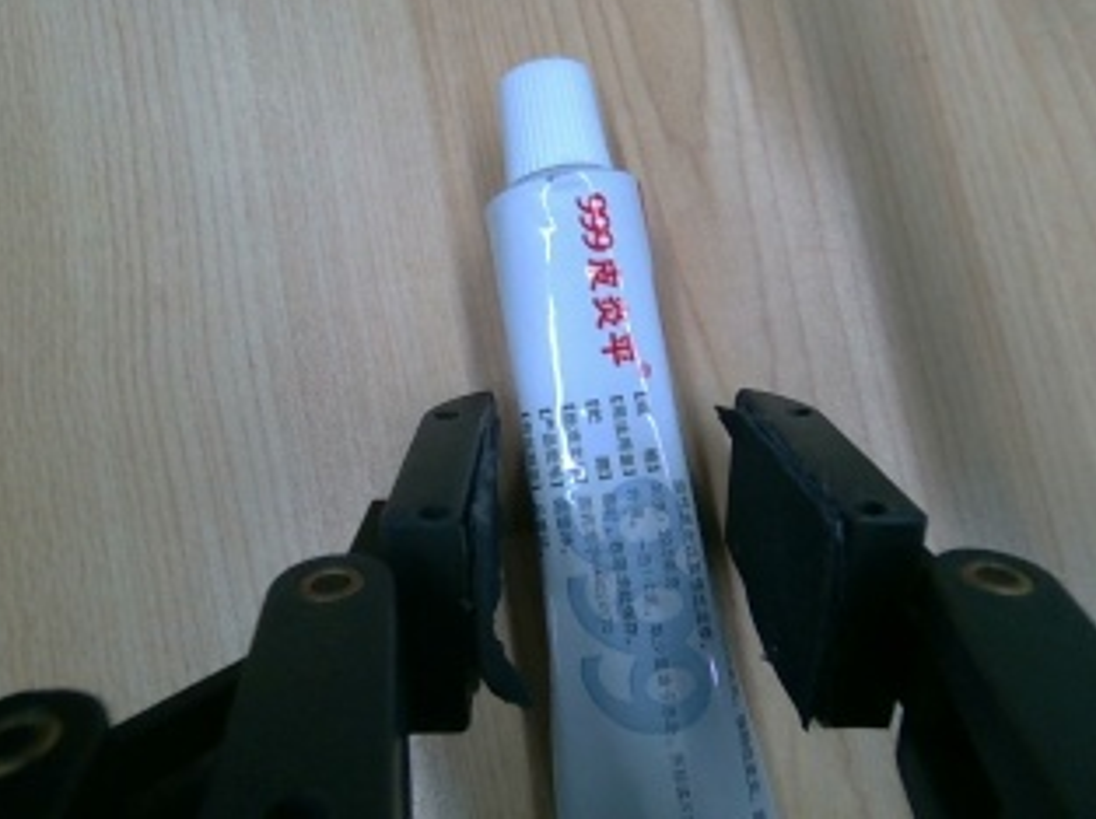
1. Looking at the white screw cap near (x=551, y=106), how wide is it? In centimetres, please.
The span of the white screw cap near (x=551, y=106) from edge to edge is 1.3 cm.
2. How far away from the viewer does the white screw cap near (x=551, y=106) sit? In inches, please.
The white screw cap near (x=551, y=106) is at a depth of 4.1 in.
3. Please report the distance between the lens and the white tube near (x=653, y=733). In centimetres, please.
The depth of the white tube near (x=653, y=733) is 9.2 cm.
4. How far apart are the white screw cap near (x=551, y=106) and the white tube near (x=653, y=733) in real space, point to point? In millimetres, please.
The straight-line distance between the white screw cap near (x=551, y=106) and the white tube near (x=653, y=733) is 83 mm.
